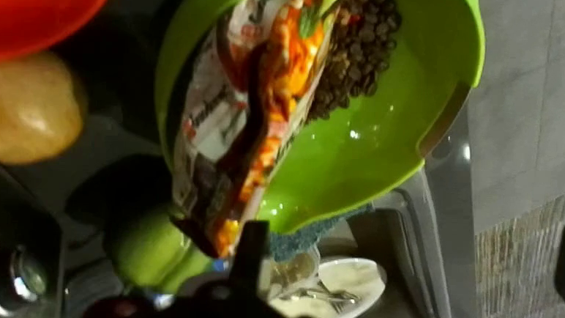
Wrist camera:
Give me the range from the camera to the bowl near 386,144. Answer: 37.8 cm
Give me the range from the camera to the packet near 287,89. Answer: 21.5 cm
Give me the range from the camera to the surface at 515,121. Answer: 203.6 cm
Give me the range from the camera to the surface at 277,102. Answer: 21.1 cm
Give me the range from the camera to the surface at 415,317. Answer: 85.9 cm
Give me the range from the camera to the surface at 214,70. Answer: 22.7 cm
